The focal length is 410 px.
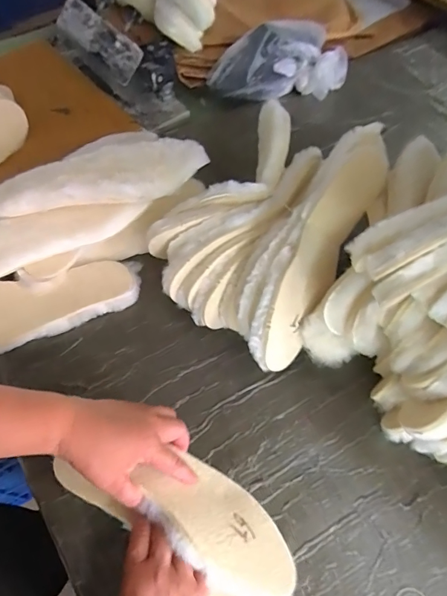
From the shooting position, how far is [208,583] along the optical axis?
356 mm

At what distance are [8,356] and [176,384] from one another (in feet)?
0.72

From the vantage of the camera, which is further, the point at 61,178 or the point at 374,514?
the point at 61,178

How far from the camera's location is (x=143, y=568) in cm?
35.1

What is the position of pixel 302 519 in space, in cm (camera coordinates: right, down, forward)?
(8.9, 25.3, 45.8)

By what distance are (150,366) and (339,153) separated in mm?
350

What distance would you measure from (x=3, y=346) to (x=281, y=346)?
349mm

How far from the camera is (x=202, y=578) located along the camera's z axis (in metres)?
0.35

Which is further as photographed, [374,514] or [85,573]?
[374,514]

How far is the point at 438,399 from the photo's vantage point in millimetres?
416

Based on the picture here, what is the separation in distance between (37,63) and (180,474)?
0.77 m

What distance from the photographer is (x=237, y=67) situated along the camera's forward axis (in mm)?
763

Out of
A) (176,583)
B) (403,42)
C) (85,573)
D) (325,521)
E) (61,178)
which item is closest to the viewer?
(176,583)

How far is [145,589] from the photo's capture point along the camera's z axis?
0.34 metres

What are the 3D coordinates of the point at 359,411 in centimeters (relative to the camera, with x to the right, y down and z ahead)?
(17.1, 14.7, 53.2)

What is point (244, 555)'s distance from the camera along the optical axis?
0.38 meters

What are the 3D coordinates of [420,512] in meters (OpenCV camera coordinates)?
(0.225, 0.248, 0.476)

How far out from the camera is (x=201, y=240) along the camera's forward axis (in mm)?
527

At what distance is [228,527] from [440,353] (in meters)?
0.27

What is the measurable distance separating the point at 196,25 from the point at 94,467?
64.5 centimetres

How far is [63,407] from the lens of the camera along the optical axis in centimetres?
36.5

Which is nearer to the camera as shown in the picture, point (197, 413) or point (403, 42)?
point (197, 413)

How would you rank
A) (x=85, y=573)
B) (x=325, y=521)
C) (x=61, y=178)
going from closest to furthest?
1. (x=85, y=573)
2. (x=325, y=521)
3. (x=61, y=178)
